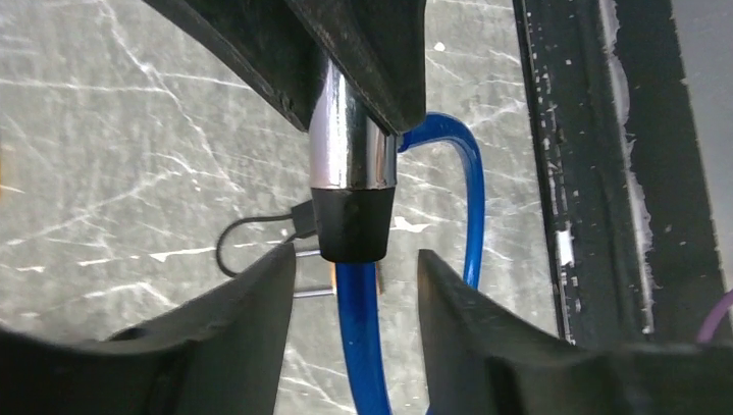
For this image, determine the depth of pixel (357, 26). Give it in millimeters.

86 millimeters

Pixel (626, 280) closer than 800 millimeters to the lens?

yes

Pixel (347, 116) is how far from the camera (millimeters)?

110 millimeters

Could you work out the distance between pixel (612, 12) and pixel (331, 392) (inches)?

17.2 inches

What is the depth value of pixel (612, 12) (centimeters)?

37.8 centimeters

